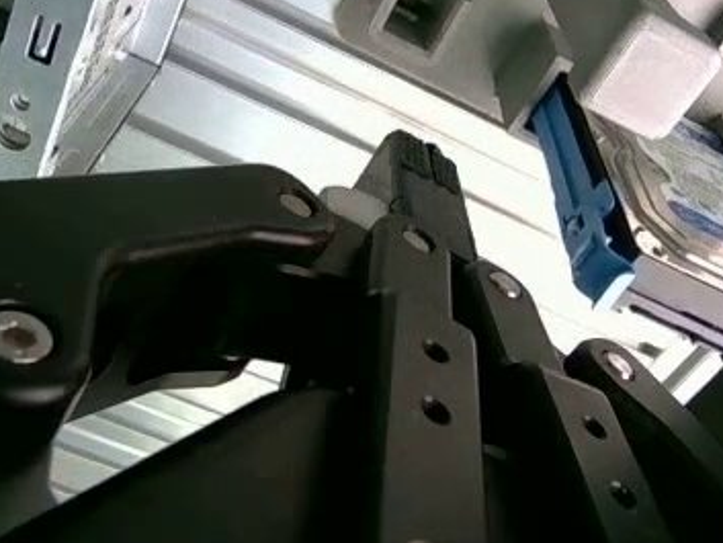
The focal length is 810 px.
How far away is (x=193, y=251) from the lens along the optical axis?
98mm

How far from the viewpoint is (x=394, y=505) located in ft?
0.231

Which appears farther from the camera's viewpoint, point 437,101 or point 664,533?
point 437,101

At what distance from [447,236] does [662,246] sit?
0.120 m

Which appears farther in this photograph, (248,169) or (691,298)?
(691,298)

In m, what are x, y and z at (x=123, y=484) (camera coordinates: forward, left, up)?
(0.070, 0.020, -0.018)

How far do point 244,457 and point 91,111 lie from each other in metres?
0.247

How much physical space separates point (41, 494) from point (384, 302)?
0.045m

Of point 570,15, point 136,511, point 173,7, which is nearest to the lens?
point 136,511

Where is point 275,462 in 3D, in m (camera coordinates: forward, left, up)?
(0.080, 0.008, -0.019)

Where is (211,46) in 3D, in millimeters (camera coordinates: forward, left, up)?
(357, 67, 101)

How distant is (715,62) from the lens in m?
0.204

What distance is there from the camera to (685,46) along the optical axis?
0.201m

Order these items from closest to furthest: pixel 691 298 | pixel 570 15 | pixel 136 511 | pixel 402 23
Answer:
pixel 136 511 < pixel 691 298 < pixel 570 15 < pixel 402 23

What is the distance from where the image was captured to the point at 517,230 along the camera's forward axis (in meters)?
0.407

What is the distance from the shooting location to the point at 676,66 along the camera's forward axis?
204mm

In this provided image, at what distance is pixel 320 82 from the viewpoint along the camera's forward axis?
0.366m

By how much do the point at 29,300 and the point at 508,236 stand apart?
0.351 metres

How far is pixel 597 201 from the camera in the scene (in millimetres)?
248

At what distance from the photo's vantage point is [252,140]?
384mm

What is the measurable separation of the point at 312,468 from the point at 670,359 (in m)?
0.410

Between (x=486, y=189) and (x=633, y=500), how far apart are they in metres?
0.316

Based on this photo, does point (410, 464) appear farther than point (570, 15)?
No
